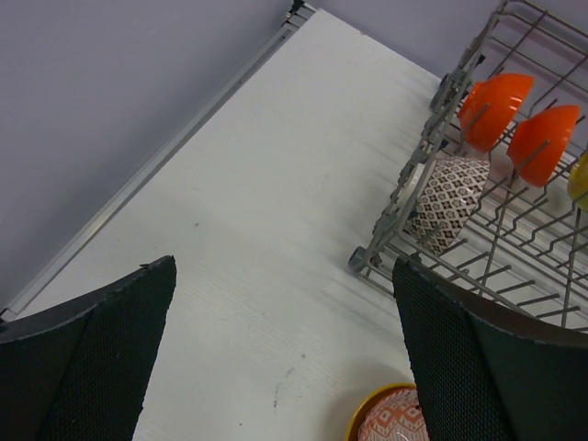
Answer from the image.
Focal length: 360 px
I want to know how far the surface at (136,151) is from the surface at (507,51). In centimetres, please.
57.2 cm
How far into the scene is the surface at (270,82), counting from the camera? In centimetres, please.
54.3 cm
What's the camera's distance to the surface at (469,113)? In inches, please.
18.5 in
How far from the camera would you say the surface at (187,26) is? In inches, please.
16.9 in
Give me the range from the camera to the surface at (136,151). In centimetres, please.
46.1 cm
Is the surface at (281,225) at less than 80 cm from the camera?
yes
